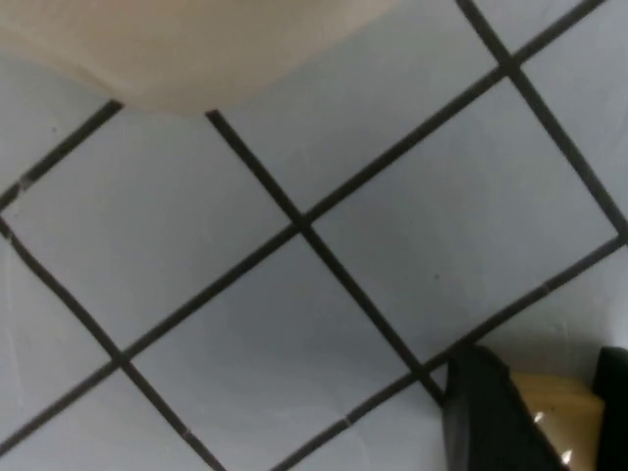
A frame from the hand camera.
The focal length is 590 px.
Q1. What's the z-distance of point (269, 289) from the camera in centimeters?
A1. 13.1 centimetres.

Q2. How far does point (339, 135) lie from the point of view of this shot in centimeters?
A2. 12.3 centimetres.

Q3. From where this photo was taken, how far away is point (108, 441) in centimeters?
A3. 14.2 centimetres.

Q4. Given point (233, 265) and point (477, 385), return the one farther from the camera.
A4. Point (233, 265).

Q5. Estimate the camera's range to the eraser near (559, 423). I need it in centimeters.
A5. 11.3 centimetres.

